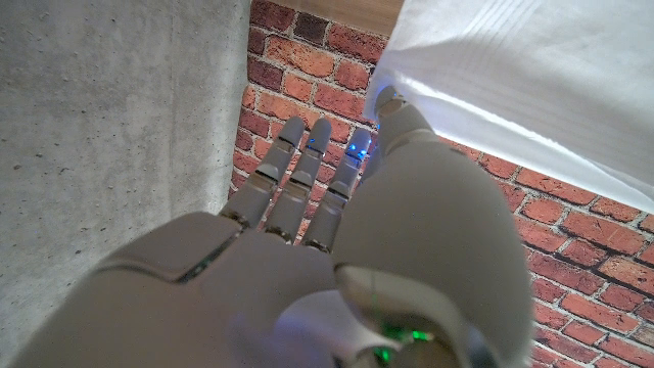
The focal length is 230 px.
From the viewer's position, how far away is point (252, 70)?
655 millimetres

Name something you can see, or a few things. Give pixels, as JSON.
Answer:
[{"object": "handkerchief", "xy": [531, 71]}]

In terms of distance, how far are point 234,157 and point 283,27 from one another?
1.322ft

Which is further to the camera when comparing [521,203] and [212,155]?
[212,155]

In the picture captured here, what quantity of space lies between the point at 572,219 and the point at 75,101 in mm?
1105

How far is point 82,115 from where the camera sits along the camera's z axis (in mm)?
418

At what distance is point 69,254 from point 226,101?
20.62 inches

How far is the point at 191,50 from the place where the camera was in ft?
1.91

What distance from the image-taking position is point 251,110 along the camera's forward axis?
0.69 meters

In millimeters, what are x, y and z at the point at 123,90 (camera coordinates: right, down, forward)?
(-427, -192, 467)

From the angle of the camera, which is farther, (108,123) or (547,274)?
(547,274)

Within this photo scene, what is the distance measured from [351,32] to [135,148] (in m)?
0.58

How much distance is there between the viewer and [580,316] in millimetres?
656

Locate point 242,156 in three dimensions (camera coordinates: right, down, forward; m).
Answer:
(-0.297, -0.109, 0.768)

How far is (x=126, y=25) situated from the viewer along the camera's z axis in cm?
43.4

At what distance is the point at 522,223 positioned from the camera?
0.61 metres

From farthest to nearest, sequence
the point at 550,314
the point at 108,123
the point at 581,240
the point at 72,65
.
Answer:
the point at 550,314
the point at 581,240
the point at 108,123
the point at 72,65

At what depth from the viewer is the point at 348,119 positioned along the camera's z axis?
0.63 meters
